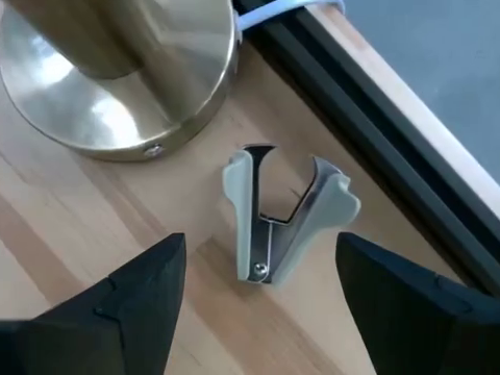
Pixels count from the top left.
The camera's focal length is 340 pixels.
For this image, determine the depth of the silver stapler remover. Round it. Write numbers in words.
thirteen centimetres

